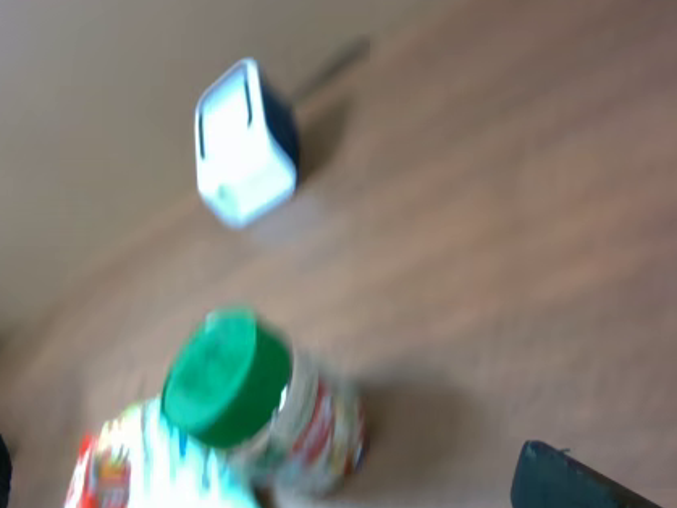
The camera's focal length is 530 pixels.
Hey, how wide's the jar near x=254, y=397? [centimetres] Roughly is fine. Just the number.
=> 6
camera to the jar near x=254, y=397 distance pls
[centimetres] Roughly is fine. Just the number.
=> 22
